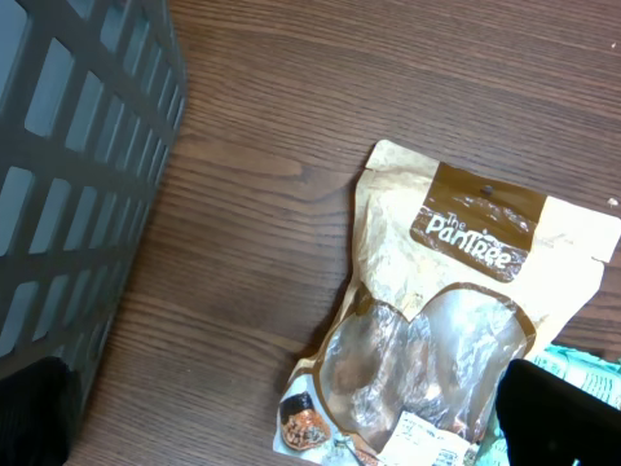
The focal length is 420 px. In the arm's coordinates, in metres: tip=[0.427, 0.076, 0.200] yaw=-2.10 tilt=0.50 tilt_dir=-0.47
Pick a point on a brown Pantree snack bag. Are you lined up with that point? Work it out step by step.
Brown Pantree snack bag: at (481, 254)
Going straight down, the gripper lands at: (281, 294)
Gap right in the image: about 0.124 m
Gap up in the image: about 0.031 m
Image right, in the arm's axes = (cos(yaw), sin(yaw)) = (cos(-2.10), sin(-2.10)) = (-0.505, -0.863)
Image up, in the arm's axes = (-sin(yaw), cos(yaw)) = (0.863, -0.505)
Move = gap right * image right + gap up * image up = 0.124 * (-0.505, -0.863) + 0.031 * (0.863, -0.505) = (-0.036, -0.123) m
New position = tip + move = (0.427, 0.076) + (-0.036, -0.123) = (0.391, -0.047) m
Distance to move = sqrt((-0.036)^2 + (-0.123)^2) = 0.128 m
Lined up (within 0.02 m)? 0.128 >= 0.02, so no
